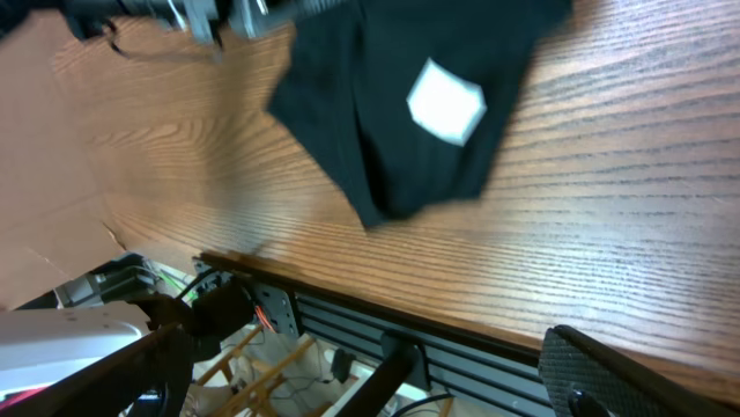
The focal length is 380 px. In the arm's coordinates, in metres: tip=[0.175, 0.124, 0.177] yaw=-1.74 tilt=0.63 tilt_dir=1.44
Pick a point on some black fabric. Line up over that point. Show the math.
Black fabric: at (365, 45)
Going straight down, the gripper lands at: (549, 157)
Error right in the image ≈ -0.141 m
Error up in the image ≈ 0.059 m
Image right, in the arm's axes = (cos(yaw), sin(yaw)) = (cos(-1.74), sin(-1.74)) = (-0.168, -0.986)
Image up, in the arm's axes = (-sin(yaw), cos(yaw)) = (0.986, -0.168)
Move = error right × image right + error up × image up = -0.141 × (-0.168, -0.986) + 0.059 × (0.986, -0.168) = (0.082, 0.129) m
New position = tip + move = (0.175, 0.124) + (0.082, 0.129) = (0.257, 0.253) m
Distance to move = √(0.082² + 0.129²) = 0.153 m
Lined up before the move (within 0.02 m)? 0.153 ≥ 0.02, so no
